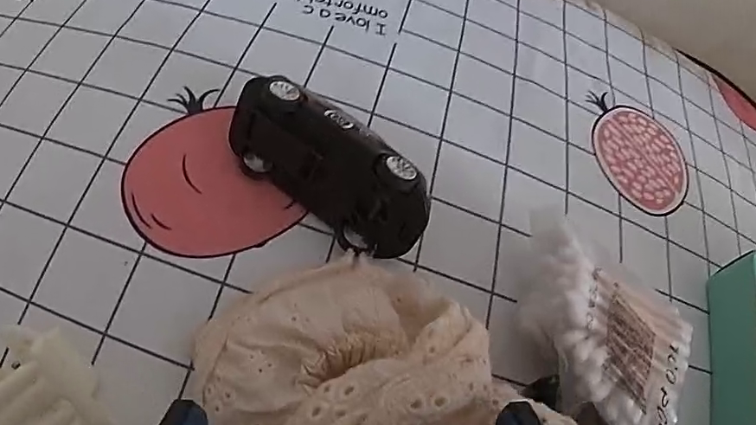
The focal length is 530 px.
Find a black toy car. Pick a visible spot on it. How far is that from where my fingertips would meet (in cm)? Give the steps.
Where the fingertips would meet: pixel (348, 411), depth ≈ 13.1 cm
Black toy car: pixel (331, 164), depth ≈ 15.8 cm
Forward = object depth - fingertip depth = 15.8 - 13.1 = 2.7 cm
Right of the fingertips ≈ -0.5 cm
Down from the fingertips ≈ -6.8 cm
Distance = √(forward² + right² + down²) = √(2.7² + (-0.5)² + (-6.8)²) = 7.3 cm
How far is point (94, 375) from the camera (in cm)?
14.2
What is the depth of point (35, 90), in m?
0.176
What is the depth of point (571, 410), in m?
0.138
